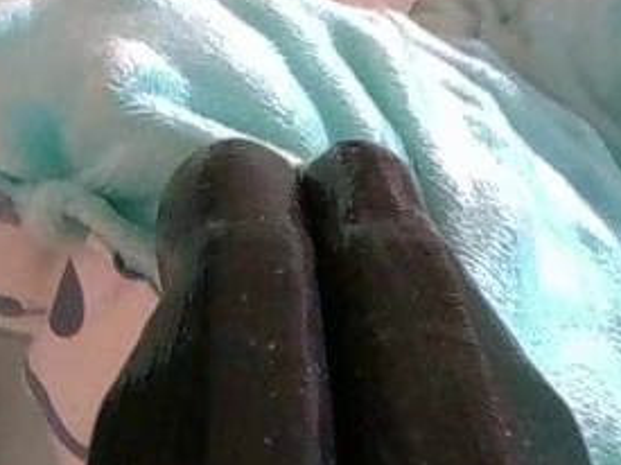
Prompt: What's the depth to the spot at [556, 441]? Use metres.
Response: about 0.066 m

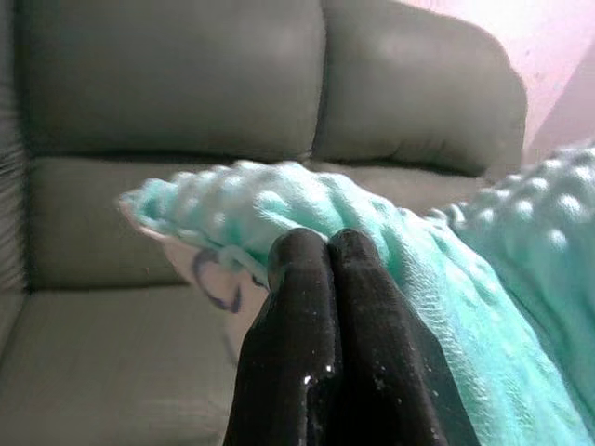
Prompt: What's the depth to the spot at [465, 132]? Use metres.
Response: about 0.907 m

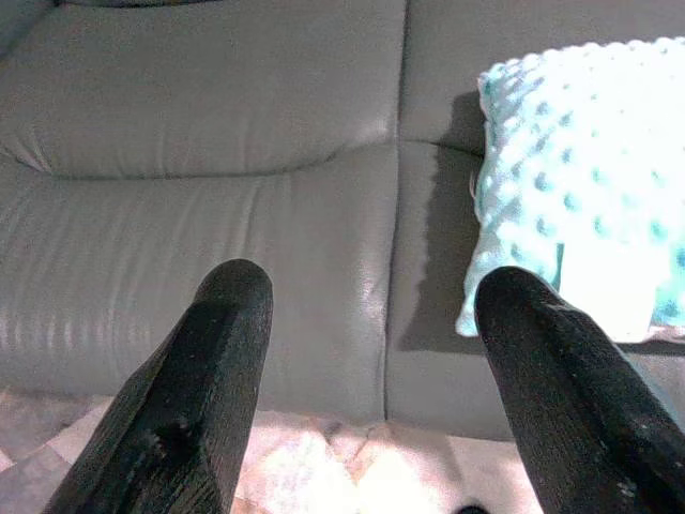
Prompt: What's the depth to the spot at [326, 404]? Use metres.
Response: about 0.365 m

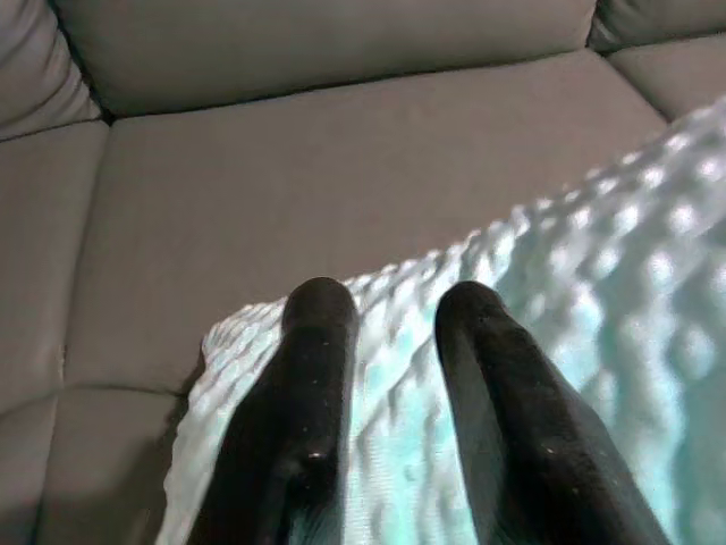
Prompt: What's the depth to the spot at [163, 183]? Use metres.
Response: about 0.423 m

